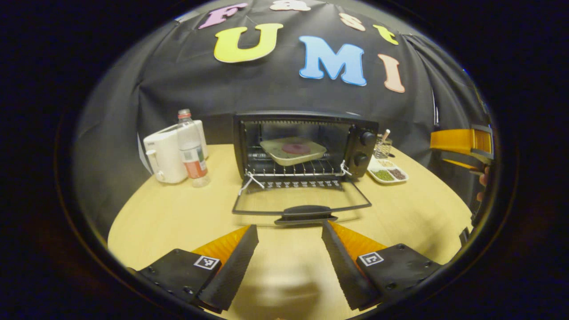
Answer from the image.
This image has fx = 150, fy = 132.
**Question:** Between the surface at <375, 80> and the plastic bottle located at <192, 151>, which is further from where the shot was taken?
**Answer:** the surface at <375, 80>

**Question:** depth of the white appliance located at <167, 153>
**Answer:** roughly 12.2 inches

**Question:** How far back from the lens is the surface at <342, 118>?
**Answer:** roughly 11.5 inches

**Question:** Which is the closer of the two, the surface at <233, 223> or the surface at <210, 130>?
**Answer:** the surface at <233, 223>

